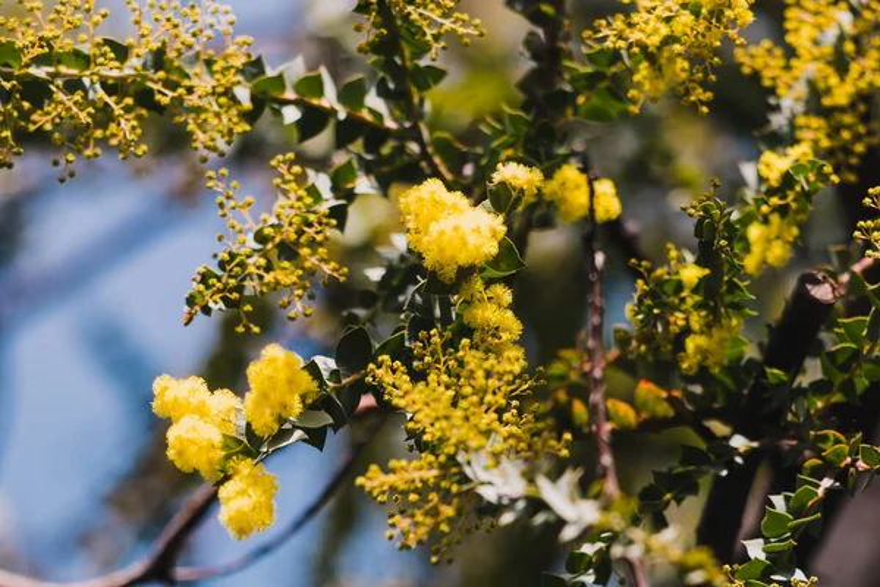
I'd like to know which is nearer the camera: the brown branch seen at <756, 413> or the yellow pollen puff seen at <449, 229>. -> The yellow pollen puff
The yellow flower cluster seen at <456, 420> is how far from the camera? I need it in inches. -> Roughly 13.6 inches
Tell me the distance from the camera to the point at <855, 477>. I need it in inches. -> Roughly 15.8 inches
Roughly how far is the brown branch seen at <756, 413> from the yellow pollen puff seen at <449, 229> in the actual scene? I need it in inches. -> Roughly 4.5 inches
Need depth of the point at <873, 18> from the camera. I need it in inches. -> Roughly 19.3 inches
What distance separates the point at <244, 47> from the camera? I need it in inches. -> Roughly 16.7 inches
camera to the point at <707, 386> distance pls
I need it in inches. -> Roughly 17.1 inches
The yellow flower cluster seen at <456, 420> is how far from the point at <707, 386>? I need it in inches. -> Roughly 4.4 inches
